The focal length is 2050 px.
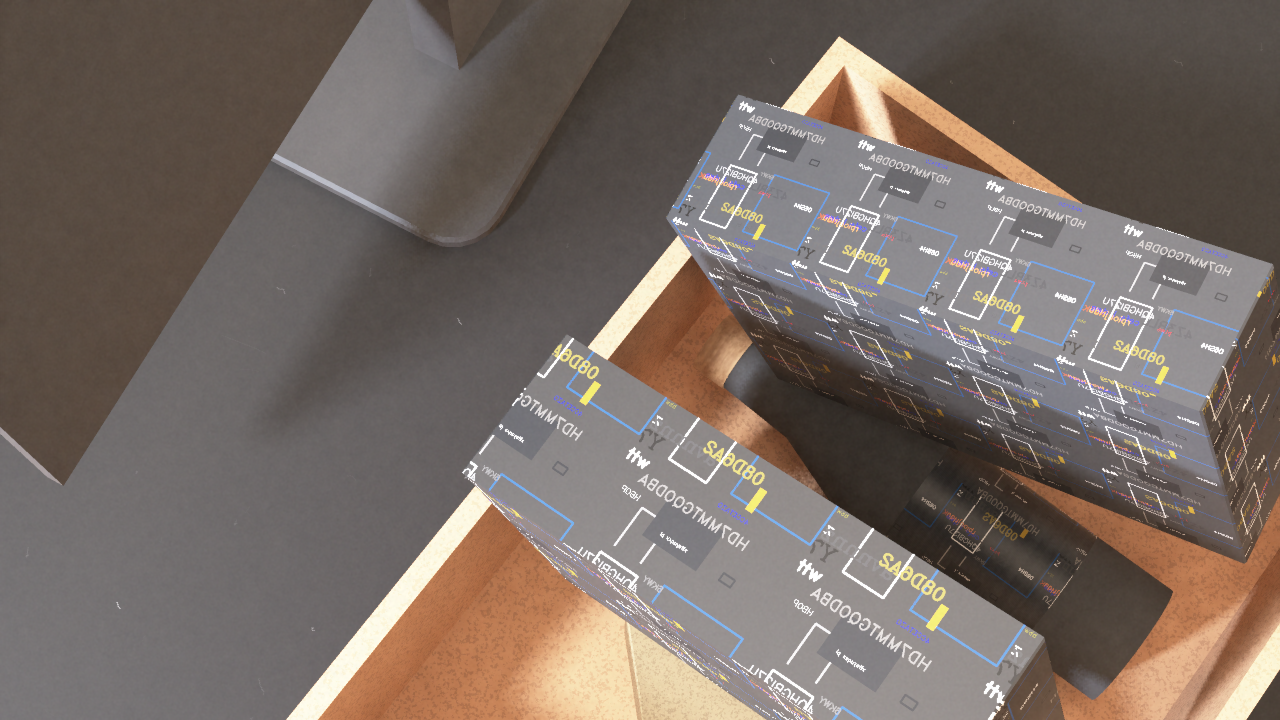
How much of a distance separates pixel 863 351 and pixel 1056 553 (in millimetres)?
142

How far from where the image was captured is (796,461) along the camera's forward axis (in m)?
0.956

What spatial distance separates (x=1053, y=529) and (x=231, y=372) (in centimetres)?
38.7

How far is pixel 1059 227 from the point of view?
734 mm

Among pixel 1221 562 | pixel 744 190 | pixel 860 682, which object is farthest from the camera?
pixel 1221 562

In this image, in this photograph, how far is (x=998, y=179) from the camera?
0.751 meters

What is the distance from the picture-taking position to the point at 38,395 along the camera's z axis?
783 millimetres

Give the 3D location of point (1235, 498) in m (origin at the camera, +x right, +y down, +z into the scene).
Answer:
(0.221, 0.051, 0.761)

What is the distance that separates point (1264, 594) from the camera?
899mm

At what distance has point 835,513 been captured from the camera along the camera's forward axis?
72.0 centimetres

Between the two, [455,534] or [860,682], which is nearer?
[860,682]

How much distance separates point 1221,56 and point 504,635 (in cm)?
45.8

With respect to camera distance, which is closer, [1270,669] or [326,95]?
[1270,669]

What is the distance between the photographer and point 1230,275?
70.2 centimetres

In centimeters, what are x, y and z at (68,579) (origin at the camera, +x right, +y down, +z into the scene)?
(-26.2, 10.1, 93.7)

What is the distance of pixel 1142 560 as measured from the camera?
945mm

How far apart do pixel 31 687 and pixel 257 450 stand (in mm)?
146
